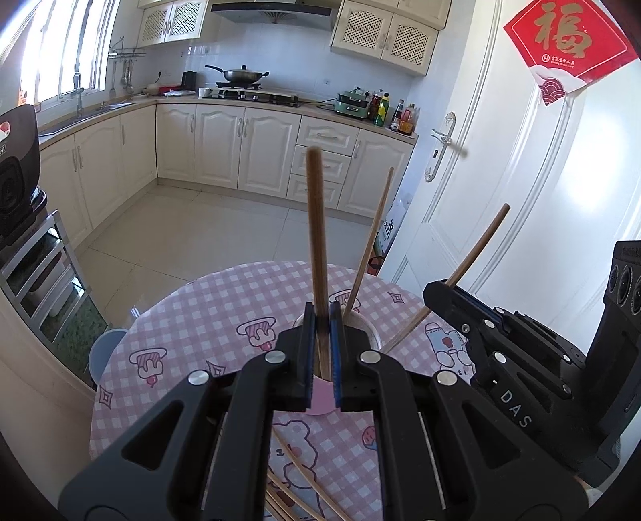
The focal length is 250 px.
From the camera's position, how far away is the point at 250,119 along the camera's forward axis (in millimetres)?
1505

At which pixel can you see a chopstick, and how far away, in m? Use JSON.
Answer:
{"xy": [317, 241], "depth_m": 0.100}

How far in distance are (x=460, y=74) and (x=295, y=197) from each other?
1.492m

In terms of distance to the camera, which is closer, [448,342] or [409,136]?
[448,342]

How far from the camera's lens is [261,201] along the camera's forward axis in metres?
1.894

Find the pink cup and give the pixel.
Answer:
(371, 327)

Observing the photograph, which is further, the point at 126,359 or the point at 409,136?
the point at 409,136

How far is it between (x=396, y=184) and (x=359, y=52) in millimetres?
1056

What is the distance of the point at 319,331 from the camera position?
0.363 feet

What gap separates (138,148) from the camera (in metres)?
1.371

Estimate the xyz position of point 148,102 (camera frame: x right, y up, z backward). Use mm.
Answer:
(-1307, 1087, -1272)

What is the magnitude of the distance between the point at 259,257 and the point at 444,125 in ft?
3.819

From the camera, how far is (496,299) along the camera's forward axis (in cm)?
44.4

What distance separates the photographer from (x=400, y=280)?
88.5cm

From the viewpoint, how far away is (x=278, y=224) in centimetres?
171.9

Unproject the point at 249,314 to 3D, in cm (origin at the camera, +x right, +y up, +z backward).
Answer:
(-9.9, -9.1, -31.5)

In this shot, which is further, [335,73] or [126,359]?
[335,73]

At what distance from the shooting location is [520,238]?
1.311 ft

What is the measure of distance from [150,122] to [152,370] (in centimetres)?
197.9
